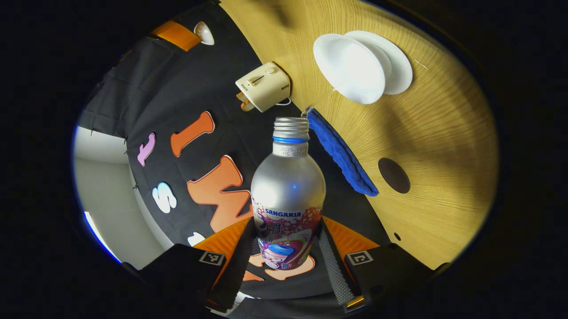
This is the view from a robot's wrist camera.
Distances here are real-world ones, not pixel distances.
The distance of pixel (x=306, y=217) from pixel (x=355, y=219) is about 52.7 centimeters.
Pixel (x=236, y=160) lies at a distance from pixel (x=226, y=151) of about 7.3 centimeters.
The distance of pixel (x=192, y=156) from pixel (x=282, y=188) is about 68.2 centimeters.
